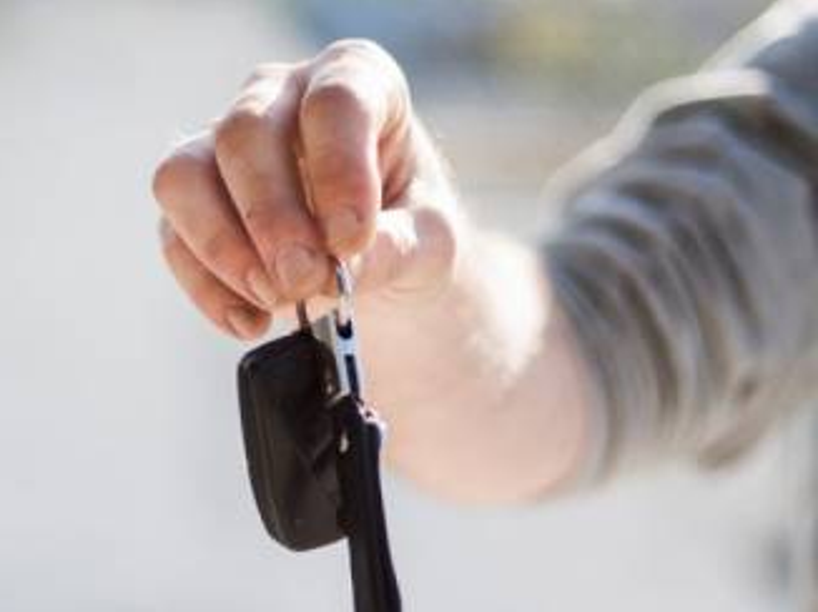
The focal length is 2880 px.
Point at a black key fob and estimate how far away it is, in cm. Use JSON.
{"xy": [292, 440], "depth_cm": 88.3}
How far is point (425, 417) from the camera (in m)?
1.22
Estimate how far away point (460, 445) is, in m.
1.25
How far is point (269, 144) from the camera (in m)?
0.92
